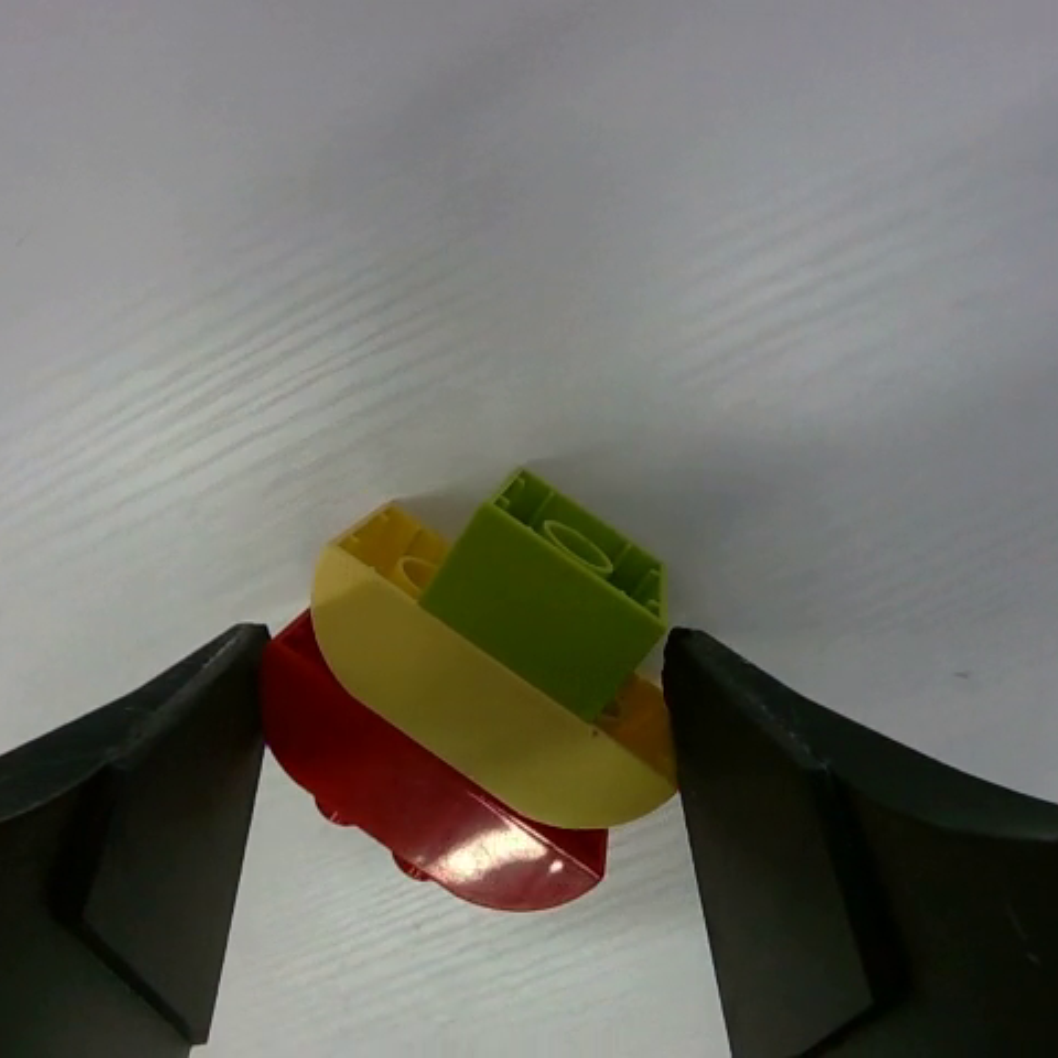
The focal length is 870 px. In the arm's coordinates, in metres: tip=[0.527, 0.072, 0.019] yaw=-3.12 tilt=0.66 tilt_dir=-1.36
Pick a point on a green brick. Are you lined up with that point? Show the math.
Green brick: at (541, 583)
Where the gripper would land if lowered vertically: (466, 646)
Offset right in the image ≈ 0.014 m
Offset up in the image ≈ 0.018 m
Image right, in the arm's axes = (cos(yaw), sin(yaw)) = (cos(-3.12), sin(-3.12)) = (-1.000, -0.022)
Image up, in the arm's axes = (-sin(yaw), cos(yaw)) = (0.022, -1.000)
Move = offset right * image right + offset up * image up = 0.014 * (-1.000, -0.022) + 0.018 * (0.022, -1.000) = (-0.014, -0.018) m
Goal = tip + move = (0.527, 0.072) + (-0.014, -0.018) = (0.513, 0.054) m
Length of the move = sqrt((-0.014)^2 + (-0.018)^2) = 0.023 m
Lined up (within 0.02 m)? 0.023 >= 0.02, so no
